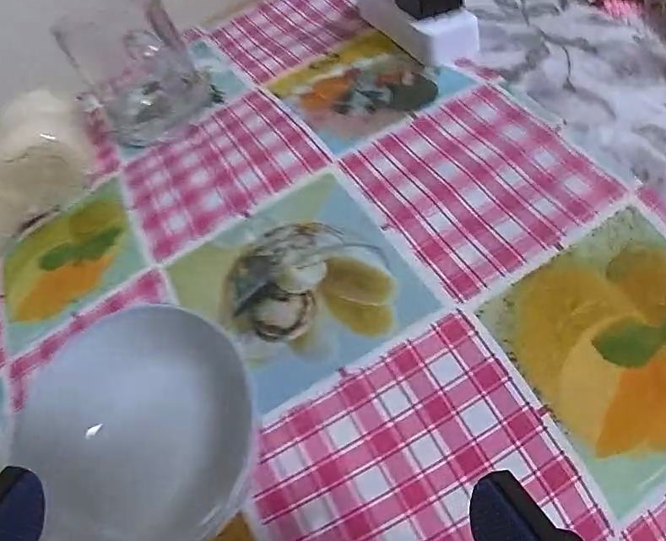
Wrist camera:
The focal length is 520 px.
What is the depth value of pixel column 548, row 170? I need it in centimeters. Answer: 27.2
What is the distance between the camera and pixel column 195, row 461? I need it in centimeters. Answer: 20.7
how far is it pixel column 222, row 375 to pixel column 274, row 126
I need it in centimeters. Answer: 20.0
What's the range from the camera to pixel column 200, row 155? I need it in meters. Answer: 0.348
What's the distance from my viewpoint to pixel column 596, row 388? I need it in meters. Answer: 0.199
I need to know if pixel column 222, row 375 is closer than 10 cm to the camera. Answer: No.
